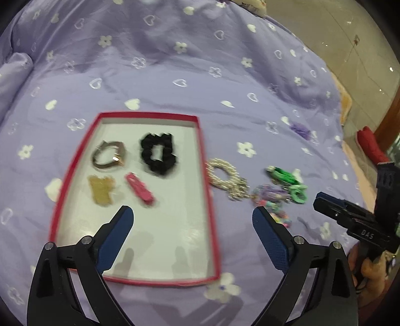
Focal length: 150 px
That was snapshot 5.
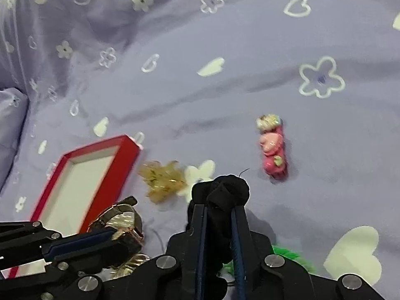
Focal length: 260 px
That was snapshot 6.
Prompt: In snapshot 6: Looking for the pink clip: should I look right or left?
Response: Right

